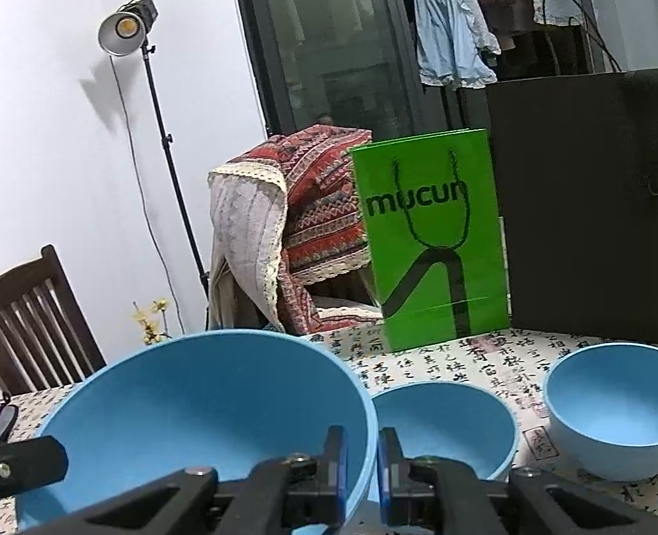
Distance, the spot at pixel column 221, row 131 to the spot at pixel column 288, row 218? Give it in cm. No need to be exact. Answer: I'd say 91cm.
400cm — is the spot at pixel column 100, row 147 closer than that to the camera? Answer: yes
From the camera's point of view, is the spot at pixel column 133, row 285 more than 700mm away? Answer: yes
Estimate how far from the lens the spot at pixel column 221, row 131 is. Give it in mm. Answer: 1851mm.
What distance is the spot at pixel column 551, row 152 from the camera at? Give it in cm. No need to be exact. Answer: Around 50cm.
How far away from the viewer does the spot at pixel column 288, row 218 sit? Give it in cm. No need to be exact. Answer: 115cm.
